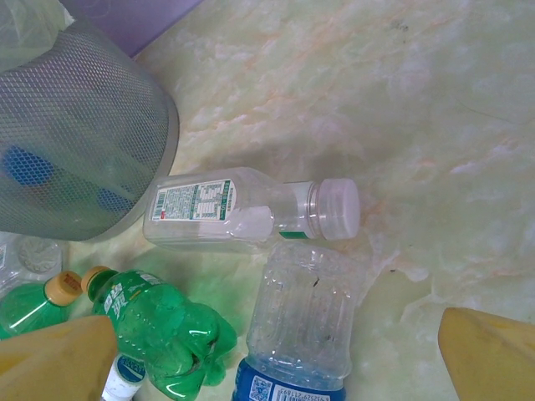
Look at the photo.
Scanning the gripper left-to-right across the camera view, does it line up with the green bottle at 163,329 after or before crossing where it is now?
before
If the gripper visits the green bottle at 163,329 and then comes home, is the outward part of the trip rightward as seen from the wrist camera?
no
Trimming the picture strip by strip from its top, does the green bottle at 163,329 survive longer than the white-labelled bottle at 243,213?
yes
